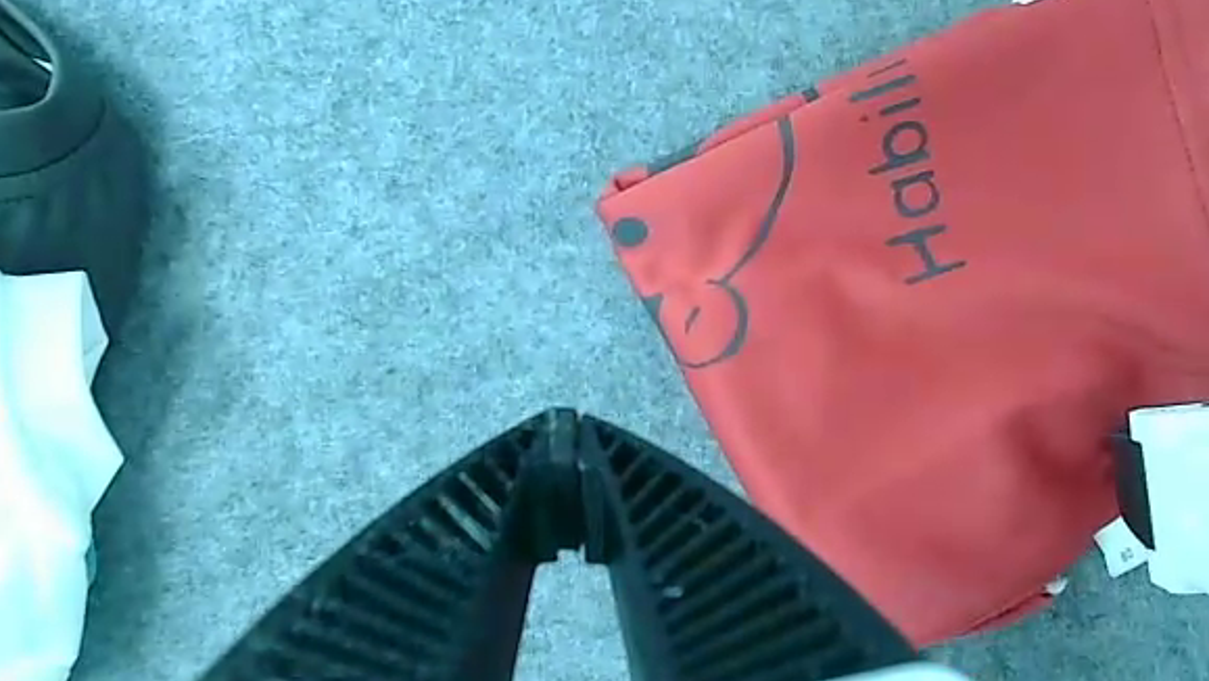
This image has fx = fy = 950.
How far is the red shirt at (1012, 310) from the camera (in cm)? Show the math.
Physical size ≈ 14.2 cm
Edge pixels: (894, 54), (1110, 520)
Size in the image = sqrt((1110 - 894)^2 + (520 - 54)^2) = 514 px
Distance = focal length * physical size / size in the image = 950 * 14.2 / 514 = 26.2 cm
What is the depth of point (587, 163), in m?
0.28
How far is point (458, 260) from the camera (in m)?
0.28
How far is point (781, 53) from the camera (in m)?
0.28
